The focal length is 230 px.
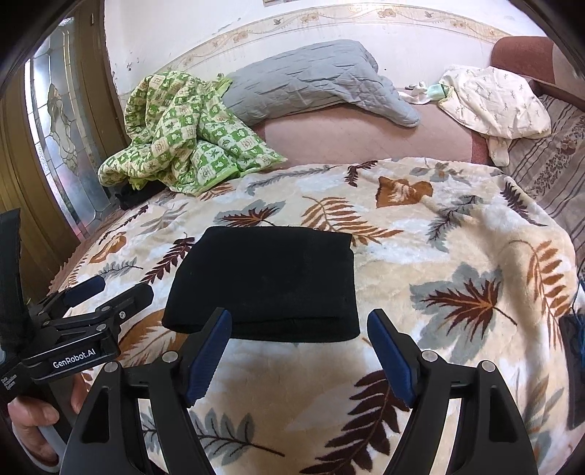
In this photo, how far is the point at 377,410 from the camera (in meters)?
0.14

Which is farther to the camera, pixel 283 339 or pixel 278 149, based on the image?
pixel 278 149

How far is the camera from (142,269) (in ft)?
1.15

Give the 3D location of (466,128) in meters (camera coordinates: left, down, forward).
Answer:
(-0.475, -0.350, 0.428)

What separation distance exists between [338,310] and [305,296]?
3.5 centimetres

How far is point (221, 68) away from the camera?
66.3cm

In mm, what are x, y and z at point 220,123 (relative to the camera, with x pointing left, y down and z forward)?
(229, -376, 553)

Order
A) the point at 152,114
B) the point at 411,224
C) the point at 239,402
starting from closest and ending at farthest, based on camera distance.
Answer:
the point at 239,402 → the point at 411,224 → the point at 152,114

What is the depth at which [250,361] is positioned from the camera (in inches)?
7.98

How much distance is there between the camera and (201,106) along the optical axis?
53.1 centimetres

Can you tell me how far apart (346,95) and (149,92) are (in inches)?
21.77

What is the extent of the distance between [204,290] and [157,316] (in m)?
0.11

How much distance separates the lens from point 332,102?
500 mm

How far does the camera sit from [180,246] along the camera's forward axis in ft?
1.25

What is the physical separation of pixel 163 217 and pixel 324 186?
1.319 ft

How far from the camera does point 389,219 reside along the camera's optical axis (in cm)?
34.8

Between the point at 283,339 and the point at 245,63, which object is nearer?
the point at 283,339

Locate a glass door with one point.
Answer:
[62, 121]
